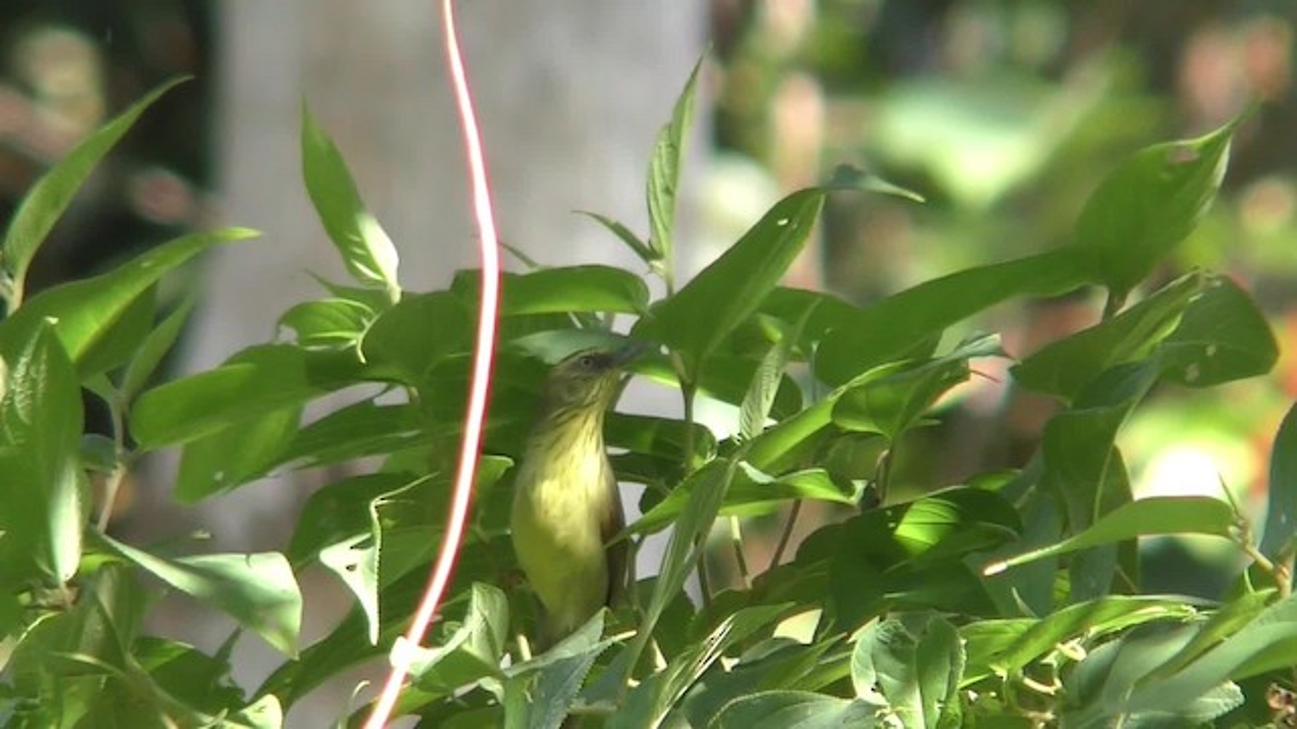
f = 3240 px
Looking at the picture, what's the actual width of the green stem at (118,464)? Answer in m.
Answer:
0.003 m
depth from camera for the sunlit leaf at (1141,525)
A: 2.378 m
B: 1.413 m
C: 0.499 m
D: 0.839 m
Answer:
D
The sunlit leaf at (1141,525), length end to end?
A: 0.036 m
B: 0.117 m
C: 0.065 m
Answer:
C
